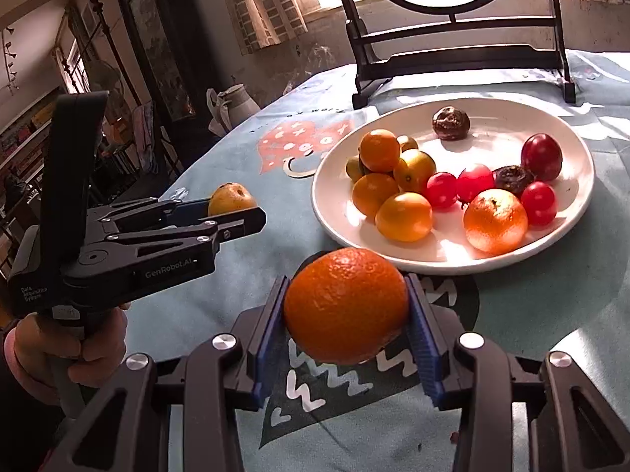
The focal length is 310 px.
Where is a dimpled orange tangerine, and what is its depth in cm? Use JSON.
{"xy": [346, 305], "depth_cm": 9.3}
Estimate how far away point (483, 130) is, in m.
0.32
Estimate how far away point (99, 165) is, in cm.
292.9
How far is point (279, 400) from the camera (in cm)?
16.7
